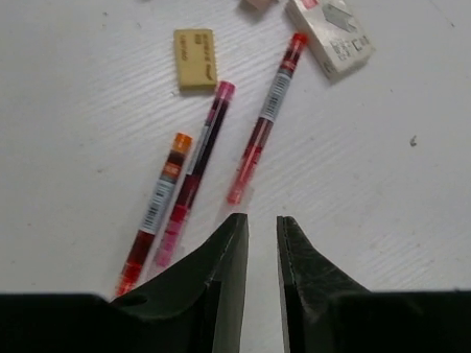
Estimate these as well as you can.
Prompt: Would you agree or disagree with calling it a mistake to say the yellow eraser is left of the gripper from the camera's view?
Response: Disagree.

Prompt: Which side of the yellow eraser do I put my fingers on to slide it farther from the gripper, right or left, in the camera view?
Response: Right.

